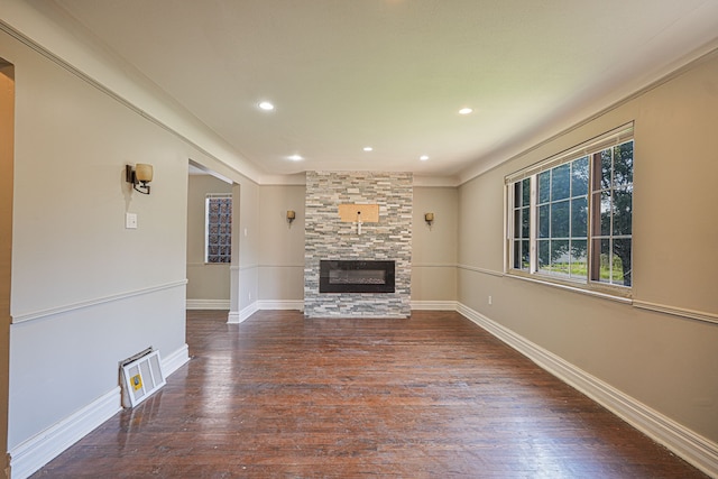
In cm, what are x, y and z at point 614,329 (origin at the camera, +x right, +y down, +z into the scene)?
(199, 70, 235)

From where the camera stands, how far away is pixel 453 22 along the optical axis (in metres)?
1.63

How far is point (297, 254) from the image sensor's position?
570 cm

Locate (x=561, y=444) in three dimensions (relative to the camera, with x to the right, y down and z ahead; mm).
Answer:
(1298, 1316, 1930)

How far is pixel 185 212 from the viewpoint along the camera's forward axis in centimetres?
313

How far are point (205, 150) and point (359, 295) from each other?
3.20 metres

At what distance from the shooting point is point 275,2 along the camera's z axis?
4.94 ft

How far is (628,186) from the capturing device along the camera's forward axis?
7.51ft

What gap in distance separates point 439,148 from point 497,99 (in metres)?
1.39

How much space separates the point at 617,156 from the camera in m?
2.41

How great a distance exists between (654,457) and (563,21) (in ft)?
8.49

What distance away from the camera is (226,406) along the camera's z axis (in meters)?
2.34

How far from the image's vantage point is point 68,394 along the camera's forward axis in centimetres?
188

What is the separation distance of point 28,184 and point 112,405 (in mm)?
1632

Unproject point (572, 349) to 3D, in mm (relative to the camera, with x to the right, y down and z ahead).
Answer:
(1964, 1011, 2768)

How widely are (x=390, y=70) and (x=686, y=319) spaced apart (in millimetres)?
2454

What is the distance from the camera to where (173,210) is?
293 cm

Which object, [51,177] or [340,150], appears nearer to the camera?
[51,177]

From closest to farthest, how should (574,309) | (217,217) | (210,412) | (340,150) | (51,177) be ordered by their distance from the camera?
1. (51,177)
2. (210,412)
3. (574,309)
4. (340,150)
5. (217,217)

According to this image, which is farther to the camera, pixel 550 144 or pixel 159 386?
pixel 550 144

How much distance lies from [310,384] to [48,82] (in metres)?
2.77

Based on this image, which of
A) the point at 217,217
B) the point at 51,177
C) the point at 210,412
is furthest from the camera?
the point at 217,217
